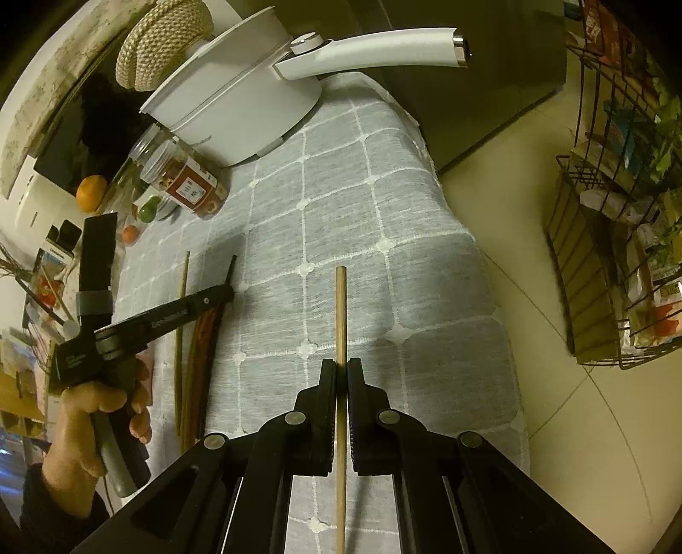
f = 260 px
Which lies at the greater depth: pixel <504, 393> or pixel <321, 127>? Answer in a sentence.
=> Between pixel <321, 127> and pixel <504, 393>, the one that lies farther from the camera is pixel <321, 127>.
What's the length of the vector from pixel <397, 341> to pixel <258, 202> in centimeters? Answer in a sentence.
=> Measured in 3D, the distance from pixel <397, 341> to pixel <258, 202> is 21.7 cm.
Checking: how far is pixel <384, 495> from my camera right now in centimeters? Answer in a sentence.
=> From where the picture was taken, pixel <384, 495> is about 13.4 cm away.
